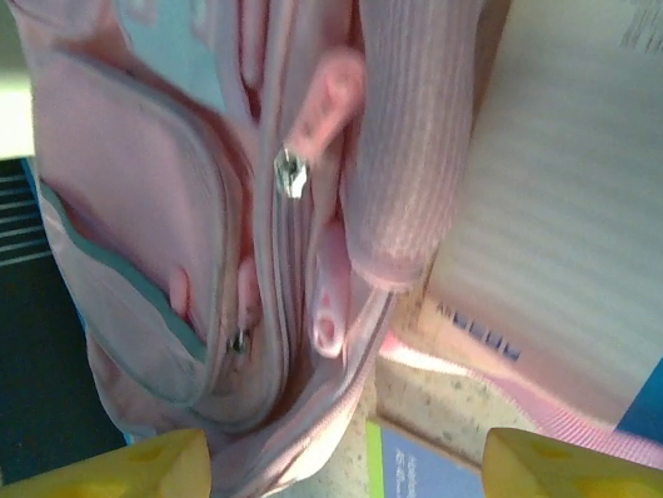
Note to self: check how much farther the point at (428, 305) is from the camera than the point at (637, 210). Report lengths in cm. Reply in plain English.
The depth gap between the point at (637, 210) and the farther point at (428, 305) is 6.1 cm.
Note to self: check how much farther the point at (438, 493) is from the camera than the point at (658, 293). Report lengths in cm. Reply in plain English.
The depth gap between the point at (658, 293) and the farther point at (438, 493) is 8.1 cm.
Note to self: check how much farther the point at (130, 338) is from the camera than the point at (225, 413). Report lengths in cm. Reply in plain English.
The depth gap between the point at (225, 413) and the farther point at (130, 338) is 3.8 cm.
How much distance separates the camera from the point at (35, 456) (cm)? Reply in plain English.
From the lens, the point at (35, 456) is about 59.8 cm away.
Please estimate how far the point at (35, 456) lies from the point at (225, 413). Report lengths in cm. Reply in plain English.
Taking depth into account, the point at (35, 456) and the point at (225, 413) are 51.2 cm apart.
How far are the point at (428, 305) and the point at (438, 493) from each other (cm)? Reply in plain English.
The 3D distance between the point at (428, 305) and the point at (438, 493) comes to 8.9 cm.
